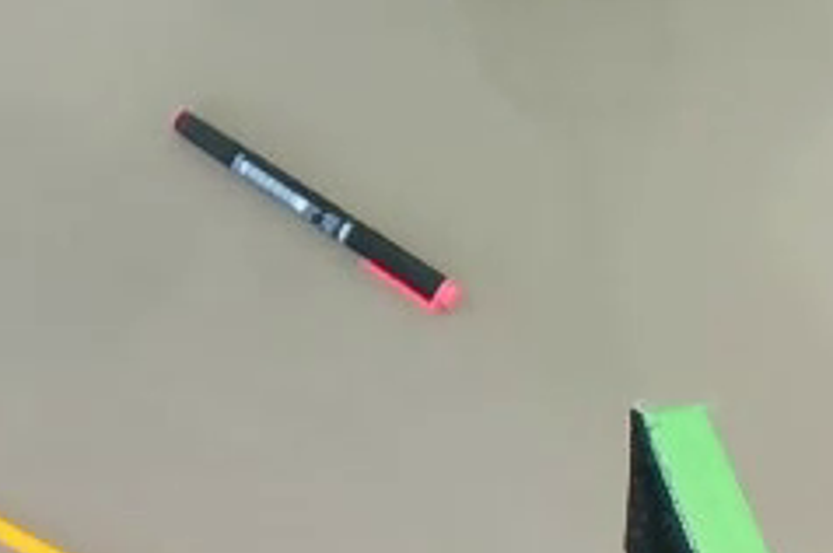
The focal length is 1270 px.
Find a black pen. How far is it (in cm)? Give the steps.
Pixel: (404, 267)
Edges: (175, 118), (452, 302)
Size in pixels = √((452 - 175)² + (302 - 118)²) = 333 px
Real size ≈ 13.4 cm
Depth = focal length × real size / size in pixels = 1270 × 13.4 / 333 = 51.1 cm
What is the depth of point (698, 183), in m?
0.482
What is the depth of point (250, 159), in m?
0.502
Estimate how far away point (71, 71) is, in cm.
53.9
